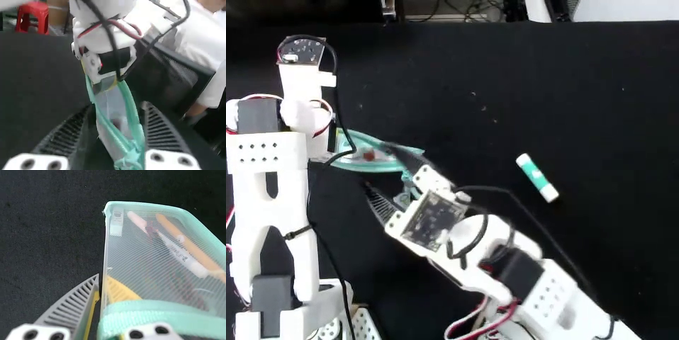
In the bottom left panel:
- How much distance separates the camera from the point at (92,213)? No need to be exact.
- Close to 24 cm.
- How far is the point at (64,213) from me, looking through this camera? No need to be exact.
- It's 24 cm away.
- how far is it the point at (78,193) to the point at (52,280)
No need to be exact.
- 14 cm
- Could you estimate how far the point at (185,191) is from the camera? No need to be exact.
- I'd estimate 23 cm.
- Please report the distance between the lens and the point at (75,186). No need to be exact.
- Depth: 23 cm.
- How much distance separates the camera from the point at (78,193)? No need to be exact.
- I'd say 23 cm.
